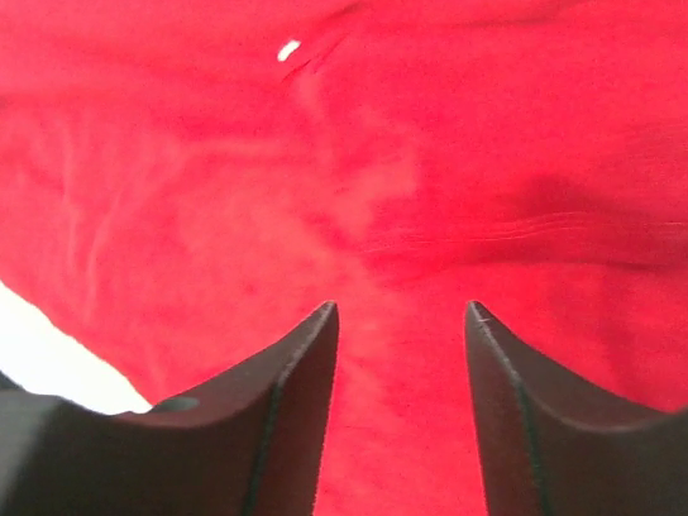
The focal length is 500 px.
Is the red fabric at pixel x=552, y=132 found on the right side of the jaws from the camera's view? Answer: yep
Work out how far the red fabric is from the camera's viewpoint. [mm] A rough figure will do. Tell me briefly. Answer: Around 183 millimetres.
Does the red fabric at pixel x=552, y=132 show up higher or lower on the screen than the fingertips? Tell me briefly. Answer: The red fabric at pixel x=552, y=132 is higher in the camera image.
